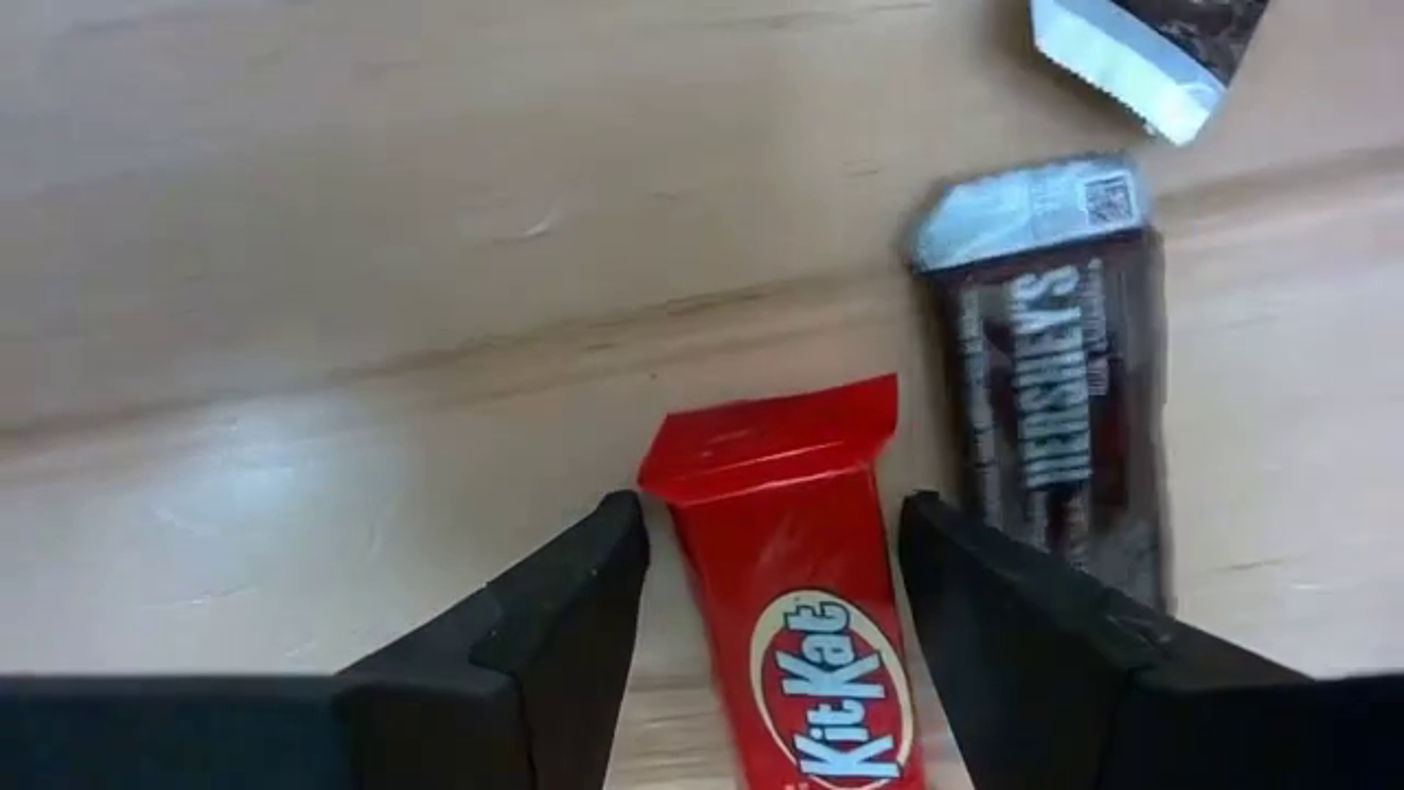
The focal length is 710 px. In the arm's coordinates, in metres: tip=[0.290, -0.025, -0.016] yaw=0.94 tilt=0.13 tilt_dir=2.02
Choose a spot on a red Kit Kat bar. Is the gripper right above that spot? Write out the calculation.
Red Kit Kat bar: pixel (757, 468)
Going straight down, the gripper lands at: (774, 525)
Error right in the picture ≈ -0.004 m
Error up in the picture ≈ 0.013 m
Picture right, in the arm's axes = (cos(yaw), sin(yaw)) = (cos(0.94), sin(0.94)) = (0.590, 0.808)
Picture up, in the arm's axes = (-sin(yaw), cos(yaw)) = (-0.808, 0.590)
Move = error right × picture right + error up × picture up = -0.004 × (0.590, 0.808) + 0.013 × (-0.808, 0.590) = (-0.013, 0.004) m
Goal = tip + move = (0.290, -0.025) + (-0.013, 0.004) = (0.277, -0.021) m
Length of the move = √((-0.013)² + 0.004²) = 0.014 m
Lined up (within 0.02 m)? 0.014 < 0.02, so yes
